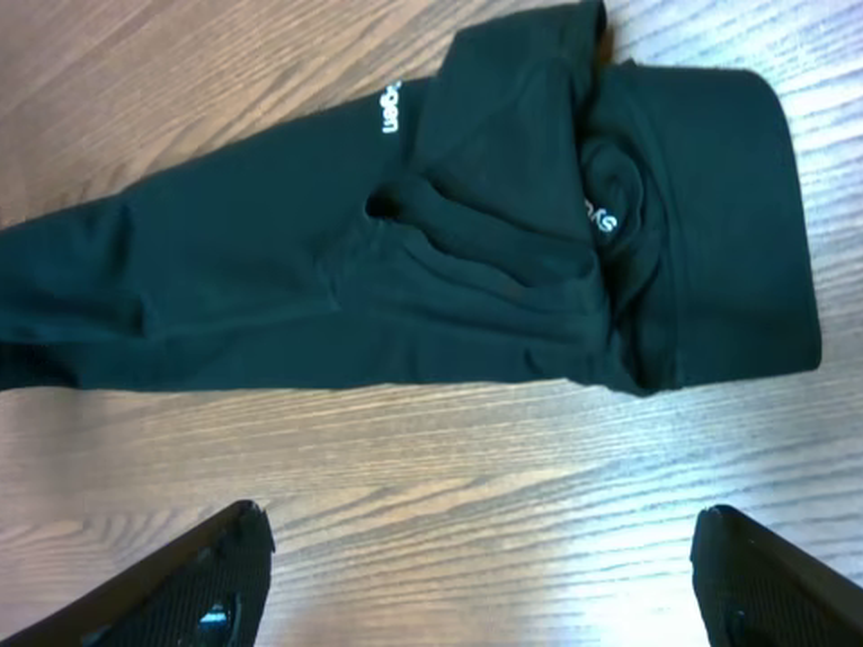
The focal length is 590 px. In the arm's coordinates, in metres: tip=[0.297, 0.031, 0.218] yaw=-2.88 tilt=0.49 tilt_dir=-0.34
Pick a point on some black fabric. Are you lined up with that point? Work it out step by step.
Black fabric: at (380, 248)
Spot straight below the gripper: (653, 332)
Offset right in the picture ~ -0.141 m
Offset up in the picture ~ 0.037 m
Picture right, in the arm's axes = (cos(yaw), sin(yaw)) = (cos(-2.88), sin(-2.88)) = (-0.966, -0.259)
Picture up, in the arm's axes = (-sin(yaw), cos(yaw)) = (0.259, -0.966)
Move = offset right * picture right + offset up * picture up = -0.141 * (-0.966, -0.259) + 0.037 * (0.259, -0.966) = (0.146, 0.001) m
Target = tip + move = (0.297, 0.031) + (0.146, 0.001) = (0.443, 0.032) m
Distance to move = sqrt(0.146**2 + 0.001**2) = 0.146 m
Lined up (within 0.02 m)? 0.146 >= 0.02, so no
